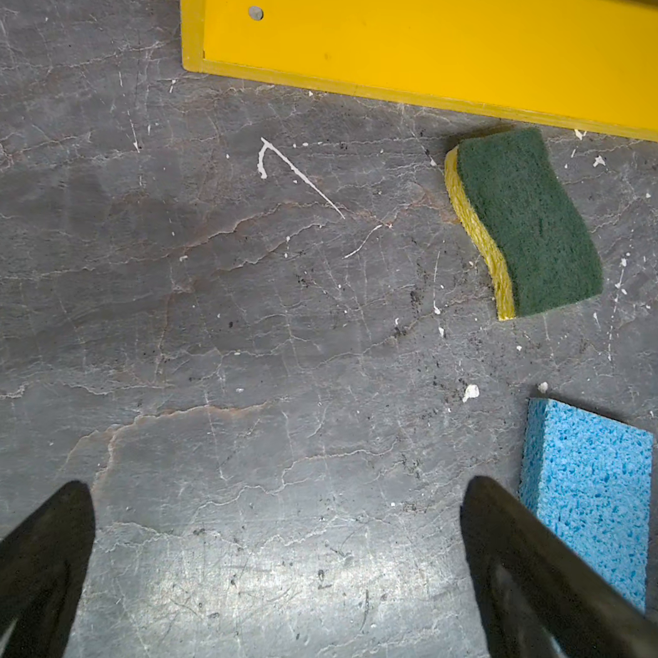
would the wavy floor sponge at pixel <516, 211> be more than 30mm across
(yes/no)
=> yes
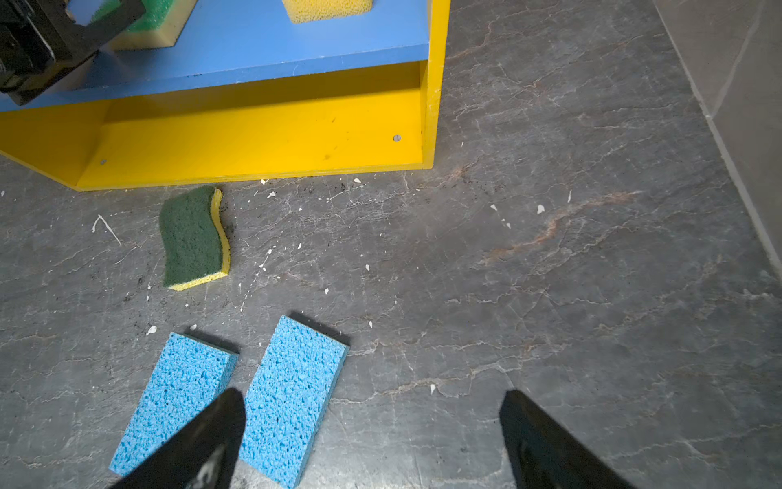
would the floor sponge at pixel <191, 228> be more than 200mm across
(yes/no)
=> no
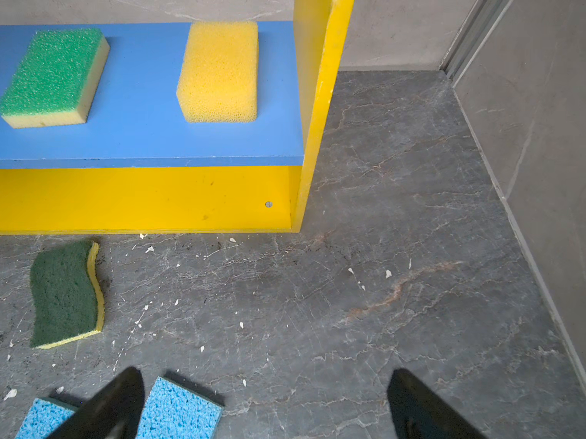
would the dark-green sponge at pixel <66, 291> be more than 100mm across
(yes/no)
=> no
